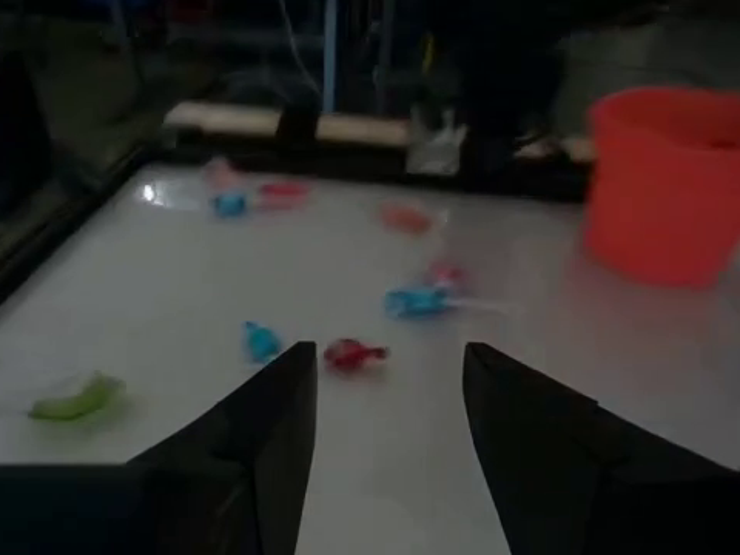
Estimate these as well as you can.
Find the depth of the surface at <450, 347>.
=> 0.339 metres
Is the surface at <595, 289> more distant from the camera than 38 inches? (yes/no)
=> No
